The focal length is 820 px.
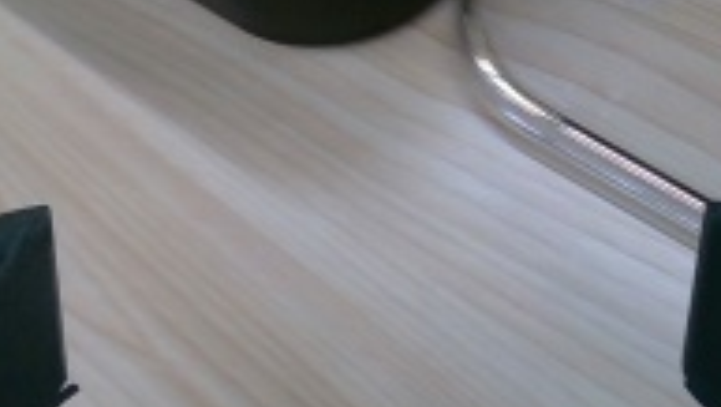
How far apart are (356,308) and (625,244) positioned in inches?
2.42

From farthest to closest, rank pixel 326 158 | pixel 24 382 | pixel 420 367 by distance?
pixel 326 158
pixel 420 367
pixel 24 382

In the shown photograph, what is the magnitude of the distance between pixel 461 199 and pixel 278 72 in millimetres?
60

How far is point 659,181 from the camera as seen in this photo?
0.190 metres

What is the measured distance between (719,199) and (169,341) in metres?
0.128

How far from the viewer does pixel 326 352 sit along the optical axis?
0.587ft

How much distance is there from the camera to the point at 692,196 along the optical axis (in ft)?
0.616

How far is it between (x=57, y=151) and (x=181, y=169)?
0.115 feet

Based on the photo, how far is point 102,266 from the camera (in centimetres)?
19.2

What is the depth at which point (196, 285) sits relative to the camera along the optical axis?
188mm

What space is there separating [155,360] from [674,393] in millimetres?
110

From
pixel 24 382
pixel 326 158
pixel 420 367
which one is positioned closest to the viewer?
pixel 24 382

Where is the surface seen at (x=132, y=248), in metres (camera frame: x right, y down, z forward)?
(-0.055, 0.011, 0.194)

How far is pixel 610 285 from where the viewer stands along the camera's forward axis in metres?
0.181

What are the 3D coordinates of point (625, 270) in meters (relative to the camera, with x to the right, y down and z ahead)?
(0.058, 0.015, 0.183)

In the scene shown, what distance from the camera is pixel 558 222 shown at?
0.619 ft

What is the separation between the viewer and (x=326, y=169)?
7.83 inches

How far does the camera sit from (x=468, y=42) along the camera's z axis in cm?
21.1

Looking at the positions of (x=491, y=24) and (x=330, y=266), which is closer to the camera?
(x=330, y=266)

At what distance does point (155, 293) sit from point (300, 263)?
0.035m

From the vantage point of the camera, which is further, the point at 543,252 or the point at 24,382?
the point at 543,252

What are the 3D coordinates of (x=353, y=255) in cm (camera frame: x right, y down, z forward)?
(-0.2, 1.2, 18.9)
